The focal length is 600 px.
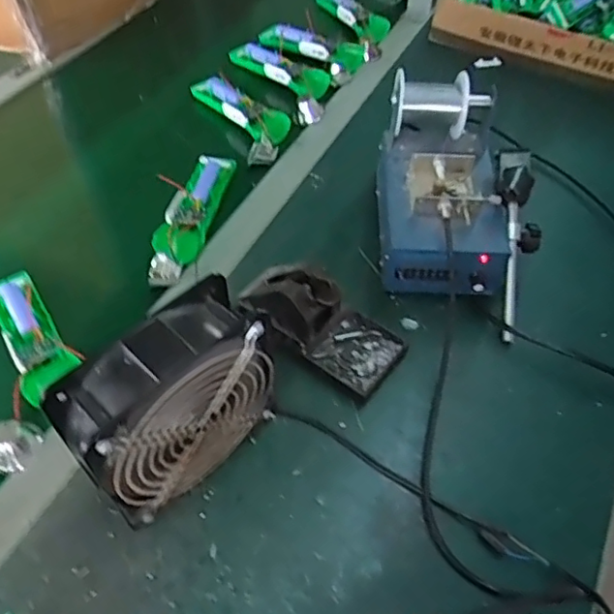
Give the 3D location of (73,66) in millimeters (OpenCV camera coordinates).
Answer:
(-326, -336, 831)

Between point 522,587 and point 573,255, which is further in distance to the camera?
point 573,255

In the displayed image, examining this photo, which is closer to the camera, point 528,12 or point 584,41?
point 584,41

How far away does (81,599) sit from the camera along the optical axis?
16.36 inches

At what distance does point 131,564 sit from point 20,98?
658 millimetres

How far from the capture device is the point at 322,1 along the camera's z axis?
82.6 cm

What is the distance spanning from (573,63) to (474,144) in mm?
150

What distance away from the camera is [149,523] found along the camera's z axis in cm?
43.8

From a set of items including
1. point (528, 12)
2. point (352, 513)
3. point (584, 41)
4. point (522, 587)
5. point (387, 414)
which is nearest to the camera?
point (522, 587)

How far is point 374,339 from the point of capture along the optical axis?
1.753 feet

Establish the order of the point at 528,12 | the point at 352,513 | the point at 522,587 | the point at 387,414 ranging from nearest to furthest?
1. the point at 522,587
2. the point at 352,513
3. the point at 387,414
4. the point at 528,12

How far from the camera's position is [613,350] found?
60.5 cm

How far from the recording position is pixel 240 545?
43.7 cm

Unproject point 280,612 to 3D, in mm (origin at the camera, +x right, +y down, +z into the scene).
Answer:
(-18, 210, 409)

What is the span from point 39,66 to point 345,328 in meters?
0.57

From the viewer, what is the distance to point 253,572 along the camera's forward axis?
16.74 inches

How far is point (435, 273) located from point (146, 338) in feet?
0.89

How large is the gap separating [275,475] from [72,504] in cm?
15.6

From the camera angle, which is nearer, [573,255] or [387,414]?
[387,414]

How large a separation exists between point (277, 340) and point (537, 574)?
0.27 metres

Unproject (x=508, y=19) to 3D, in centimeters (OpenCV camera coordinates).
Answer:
(21.7, -30.8, 63.9)

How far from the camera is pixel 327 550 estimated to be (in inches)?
17.07

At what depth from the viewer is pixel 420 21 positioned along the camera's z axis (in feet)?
2.44
